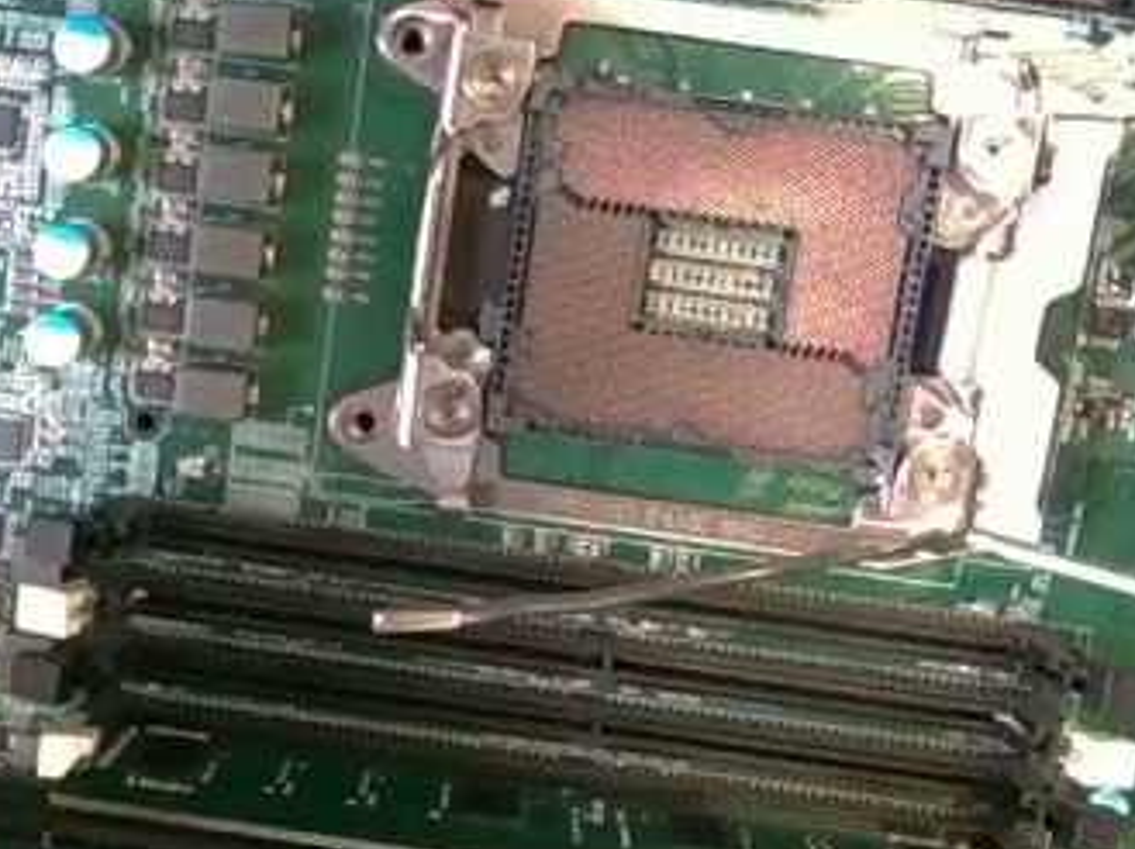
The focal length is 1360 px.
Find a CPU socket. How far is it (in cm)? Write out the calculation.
Location: (653, 270)
Edges: (419, 231), (1038, 310)
Span in pixels = sqrt((1038 - 419)**2 + (310 - 231)**2) = 624 px
Real span ~ 8.6 cm
Depth = focal length * real span / span in pixels = 1360 * 8.6 / 624 = 18.7 cm
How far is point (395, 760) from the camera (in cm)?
20.3
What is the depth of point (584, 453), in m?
0.200
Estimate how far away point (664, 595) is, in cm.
20.1
